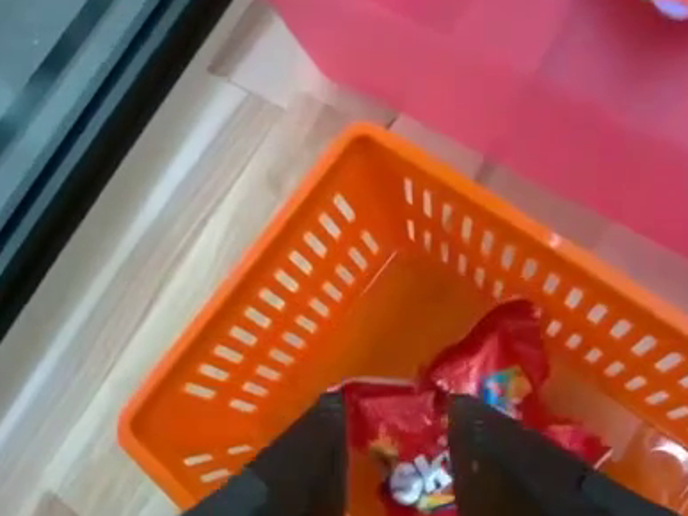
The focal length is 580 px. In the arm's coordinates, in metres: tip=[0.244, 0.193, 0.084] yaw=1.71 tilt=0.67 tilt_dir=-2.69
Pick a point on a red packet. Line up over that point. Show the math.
Red packet: pixel (416, 490)
Spot straight below the gripper: (435, 441)
Offset right in the image ≈ -0.007 m
Offset up in the image ≈ -0.014 m
Image right, in the arm's axes = (cos(yaw), sin(yaw)) = (cos(1.71), sin(1.71)) = (-0.139, 0.990)
Image up, in the arm's axes = (-sin(yaw), cos(yaw)) = (-0.990, -0.139)
Move = offset right × image right + offset up × image up = -0.007 × (-0.139, 0.990) + (-0.014) × (-0.990, -0.139) = (0.015, -0.005) m
Target = tip + move = (0.244, 0.193) + (0.015, -0.005) = (0.259, 0.188) m
Distance to move = √(0.015² + (-0.005)²) = 0.016 m
Lined up before moving (within 0.02 m)? 0.016 < 0.02, so yes
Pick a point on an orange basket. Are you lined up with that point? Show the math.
Orange basket: pixel (233, 376)
Spot straight below the gripper: (435, 441)
Offset right in the image ≈ -0.061 m
Offset up in the image ≈ 0.021 m
Image right, in the arm's axes = (cos(yaw), sin(yaw)) = (cos(1.71), sin(1.71)) = (-0.139, 0.990)
Image up, in the arm's axes = (-sin(yaw), cos(yaw)) = (-0.990, -0.139)
Move = offset right × image right + offset up × image up = -0.061 × (-0.139, 0.990) + 0.021 × (-0.990, -0.139) = (-0.012, -0.063) m
Target = tip + move = (0.244, 0.193) + (-0.012, -0.063) = (0.232, 0.130) m
Distance to move = √((-0.012)² + (-0.063)²) = 0.064 m
Lined up (within 0.02 m)? 0.064 ≥ 0.02, so no
